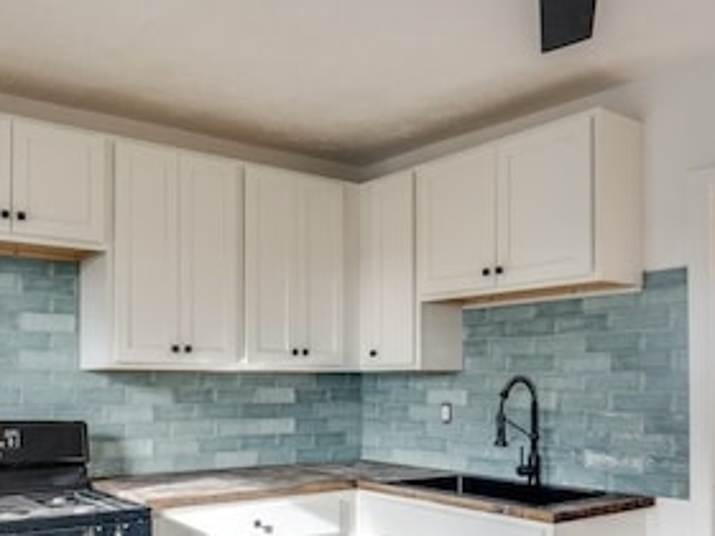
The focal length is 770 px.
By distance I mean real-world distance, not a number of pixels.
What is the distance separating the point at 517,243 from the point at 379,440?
4.56 feet

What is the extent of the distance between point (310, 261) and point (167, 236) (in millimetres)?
749

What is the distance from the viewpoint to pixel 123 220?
118 inches

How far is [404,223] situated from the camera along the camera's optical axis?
362 cm

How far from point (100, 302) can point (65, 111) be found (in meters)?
0.84

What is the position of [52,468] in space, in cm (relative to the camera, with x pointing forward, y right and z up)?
(282, -120, -78)

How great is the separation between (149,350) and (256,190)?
894 millimetres

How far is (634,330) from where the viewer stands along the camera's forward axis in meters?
3.11

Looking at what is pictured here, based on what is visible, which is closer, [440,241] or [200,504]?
[200,504]

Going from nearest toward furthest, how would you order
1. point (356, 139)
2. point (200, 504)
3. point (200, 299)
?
point (200, 504), point (200, 299), point (356, 139)

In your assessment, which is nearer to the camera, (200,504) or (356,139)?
(200,504)

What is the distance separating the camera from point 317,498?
3.10m

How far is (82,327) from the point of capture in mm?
3106

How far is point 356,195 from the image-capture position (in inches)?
152

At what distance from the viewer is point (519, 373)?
344cm

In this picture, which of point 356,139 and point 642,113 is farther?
point 356,139

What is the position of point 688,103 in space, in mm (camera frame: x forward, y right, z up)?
(3121, 1159, 566)

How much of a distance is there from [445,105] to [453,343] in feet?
3.41

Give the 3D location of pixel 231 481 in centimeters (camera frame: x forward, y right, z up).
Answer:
(309, -53, -89)

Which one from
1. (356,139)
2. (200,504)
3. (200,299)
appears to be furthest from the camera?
(356,139)

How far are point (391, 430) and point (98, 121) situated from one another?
81.2 inches

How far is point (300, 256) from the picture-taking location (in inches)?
141

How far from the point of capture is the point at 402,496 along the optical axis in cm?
303
